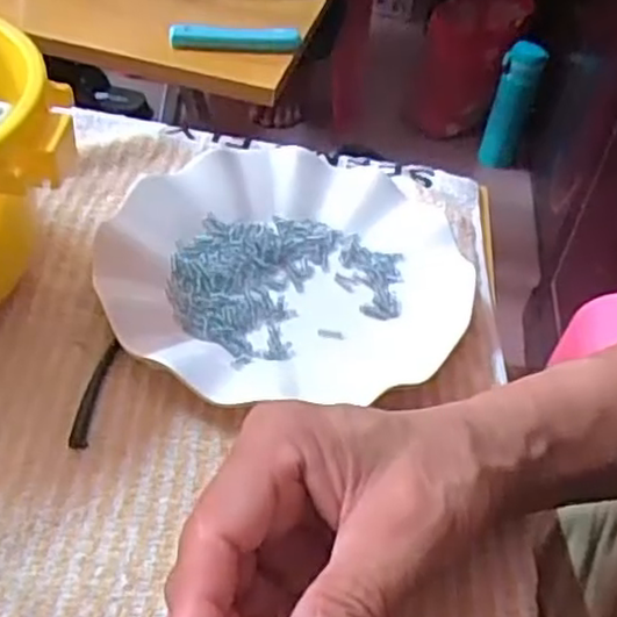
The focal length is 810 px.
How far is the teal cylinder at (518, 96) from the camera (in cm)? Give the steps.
Edge pixels: (532, 41), (491, 168)
Actual size ≈ 23.8 cm
Apparent size = √((532 − 491)² + (168 − 41)²) = 133 px
Distance from the camera = focal length × actual size ÷ apparent size = 810 × 23.8 ÷ 133 = 144.9 cm
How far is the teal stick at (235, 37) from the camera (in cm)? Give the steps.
Edge pixels: (168, 36), (303, 42)
Actual size ≈ 10.3 cm
Apparent size = √((303 − 168)² + (42 − 36)²) = 135 px
Distance from the camera = focal length × actual size ÷ apparent size = 810 × 10.3 ÷ 135 = 61.8 cm
